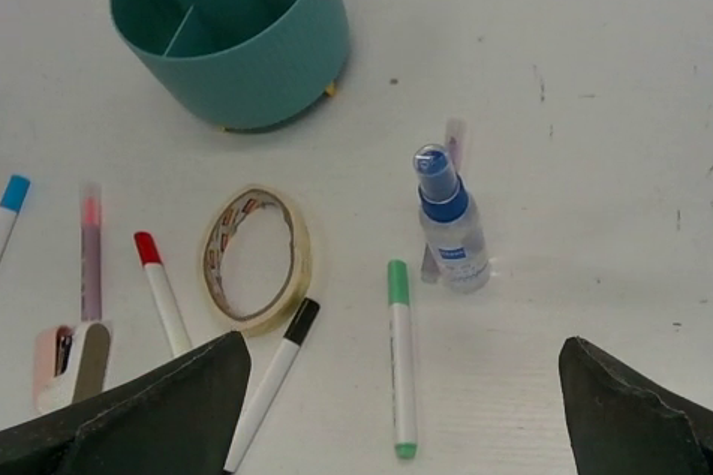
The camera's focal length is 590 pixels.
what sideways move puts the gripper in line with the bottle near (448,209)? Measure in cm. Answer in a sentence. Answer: I need to move sideways to line up with the bottle near (448,209), and the move is 1.6 centimeters to the right.
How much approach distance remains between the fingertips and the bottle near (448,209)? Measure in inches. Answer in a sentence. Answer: The remaining forward travel before the fingers are even with the bottle near (448,209) is 5.0 inches.
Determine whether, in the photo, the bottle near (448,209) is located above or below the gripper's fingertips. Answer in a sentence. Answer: In the photo, the bottle near (448,209) is above the gripper's fingertips.
